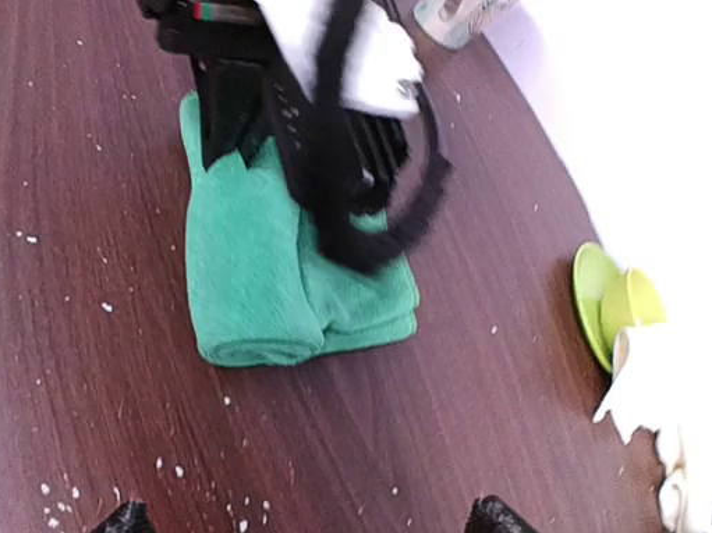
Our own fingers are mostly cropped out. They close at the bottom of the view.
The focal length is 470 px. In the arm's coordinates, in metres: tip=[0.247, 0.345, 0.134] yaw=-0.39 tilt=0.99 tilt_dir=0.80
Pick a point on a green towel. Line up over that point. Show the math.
Green towel: at (272, 302)
Spot straight below the gripper: (178, 509)
Error right in the picture ≈ 0.020 m
Error up in the picture ≈ 0.085 m
Picture right, in the arm's axes = (cos(yaw), sin(yaw)) = (cos(-0.39), sin(-0.39)) = (0.925, -0.380)
Picture up, in the arm's axes = (-sin(yaw), cos(yaw)) = (0.380, 0.925)
Move = error right × picture right + error up × picture up = 0.020 × (0.925, -0.380) + 0.085 × (0.380, 0.925) = (0.051, 0.071) m
Target = tip + move = (0.247, 0.345) + (0.051, 0.071) = (0.298, 0.416) m
Length of the move = √(0.051² + 0.071²) = 0.087 m
Lined up already (within 0.02 m)? 0.087 ≥ 0.02, so no
